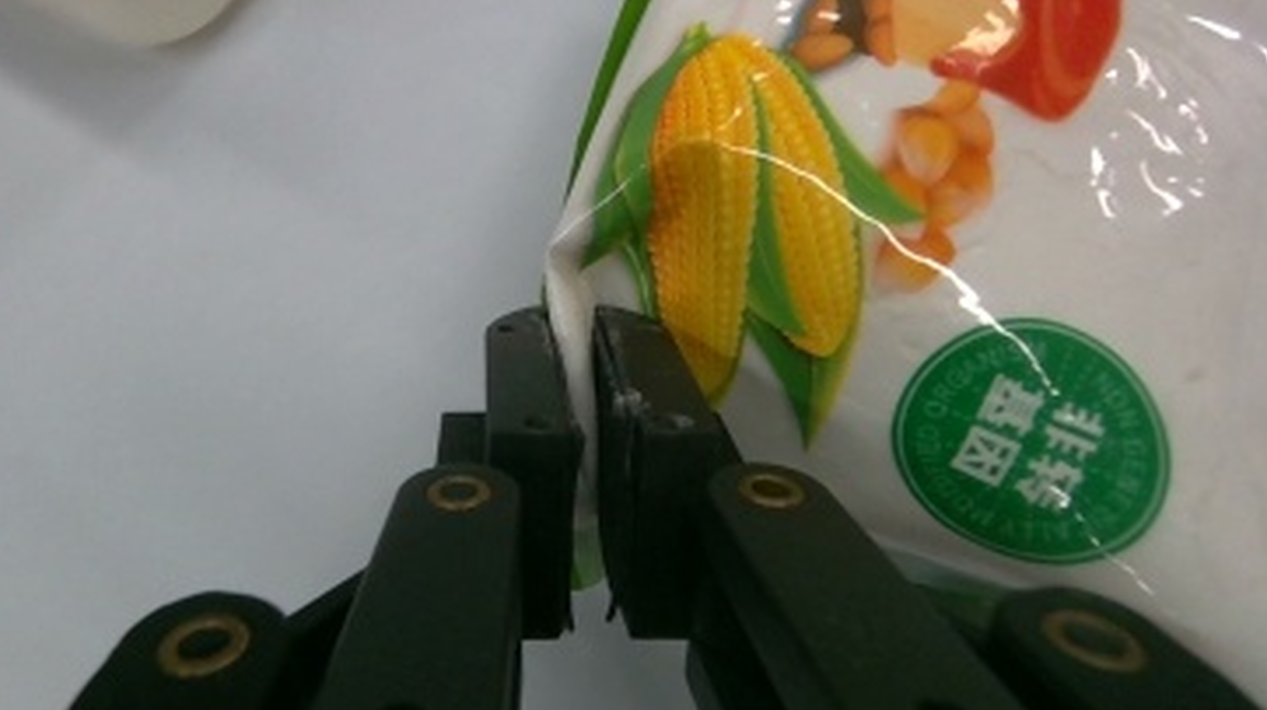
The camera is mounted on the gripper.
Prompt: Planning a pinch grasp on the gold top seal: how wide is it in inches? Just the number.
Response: not in view

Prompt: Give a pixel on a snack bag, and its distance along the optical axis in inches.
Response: x=995, y=194, 3.5 inches

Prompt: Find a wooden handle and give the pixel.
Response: wooden handle not visible

